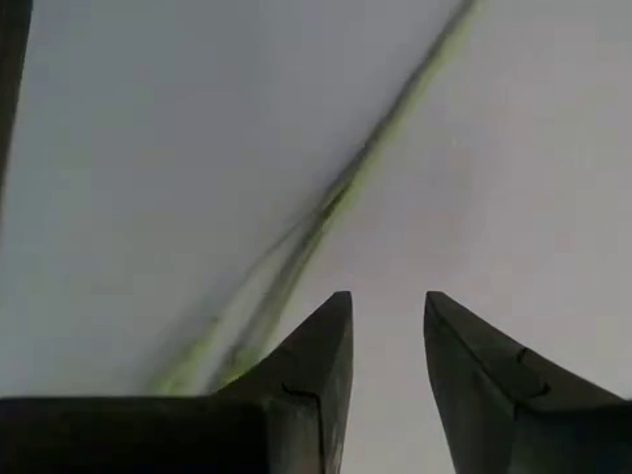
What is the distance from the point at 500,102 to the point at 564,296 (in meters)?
0.090

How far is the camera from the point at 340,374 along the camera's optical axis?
0.078m

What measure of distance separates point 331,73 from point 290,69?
1.5cm

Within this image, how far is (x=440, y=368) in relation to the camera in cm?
8.7

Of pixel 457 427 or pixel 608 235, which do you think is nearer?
pixel 457 427

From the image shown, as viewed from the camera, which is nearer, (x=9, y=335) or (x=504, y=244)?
(x=504, y=244)

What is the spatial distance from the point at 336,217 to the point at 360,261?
22 millimetres

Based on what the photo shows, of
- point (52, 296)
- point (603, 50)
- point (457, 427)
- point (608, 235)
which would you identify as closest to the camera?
point (457, 427)

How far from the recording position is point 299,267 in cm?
18.2

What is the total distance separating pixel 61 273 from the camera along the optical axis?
19.4cm

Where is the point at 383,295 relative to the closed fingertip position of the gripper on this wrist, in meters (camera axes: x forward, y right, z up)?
(0.076, 0.010, -0.007)

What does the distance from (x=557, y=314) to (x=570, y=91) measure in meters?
0.094

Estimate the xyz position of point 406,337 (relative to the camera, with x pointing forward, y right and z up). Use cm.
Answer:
(19.0, 4.1, -4.6)

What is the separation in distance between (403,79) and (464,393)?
11.6cm

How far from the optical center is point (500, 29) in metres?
0.143

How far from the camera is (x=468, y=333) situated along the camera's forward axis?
0.077 meters

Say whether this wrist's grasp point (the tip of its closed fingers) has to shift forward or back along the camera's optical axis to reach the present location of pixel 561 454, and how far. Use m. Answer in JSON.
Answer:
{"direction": "back", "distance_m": 0.063}

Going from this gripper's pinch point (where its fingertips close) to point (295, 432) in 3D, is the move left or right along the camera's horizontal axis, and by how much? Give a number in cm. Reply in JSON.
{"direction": "left", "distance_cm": 2.2}

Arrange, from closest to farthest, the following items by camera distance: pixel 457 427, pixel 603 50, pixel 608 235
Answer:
pixel 457 427, pixel 603 50, pixel 608 235

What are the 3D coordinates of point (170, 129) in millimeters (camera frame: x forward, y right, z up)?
(167, -55, 41)

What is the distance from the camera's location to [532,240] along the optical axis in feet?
0.553

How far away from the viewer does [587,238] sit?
0.166 m

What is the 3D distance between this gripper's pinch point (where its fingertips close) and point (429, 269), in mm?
76

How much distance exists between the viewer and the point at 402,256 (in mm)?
176

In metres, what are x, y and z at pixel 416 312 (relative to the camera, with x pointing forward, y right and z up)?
(0.185, 0.045, -0.034)

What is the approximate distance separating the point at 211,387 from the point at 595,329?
0.593 ft
